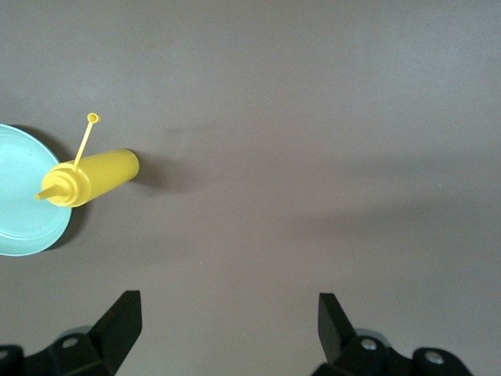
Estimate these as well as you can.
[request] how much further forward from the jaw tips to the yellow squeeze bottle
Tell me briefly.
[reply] Something like 15.1 cm.
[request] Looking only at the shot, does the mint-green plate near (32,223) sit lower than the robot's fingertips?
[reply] No.
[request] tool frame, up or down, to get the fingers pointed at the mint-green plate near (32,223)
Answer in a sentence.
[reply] Shift down.
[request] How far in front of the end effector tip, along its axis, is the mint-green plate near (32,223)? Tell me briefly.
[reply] Around 30.3 cm to go.
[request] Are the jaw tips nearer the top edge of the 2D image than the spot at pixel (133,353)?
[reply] Yes.
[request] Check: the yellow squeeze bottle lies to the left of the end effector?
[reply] Yes
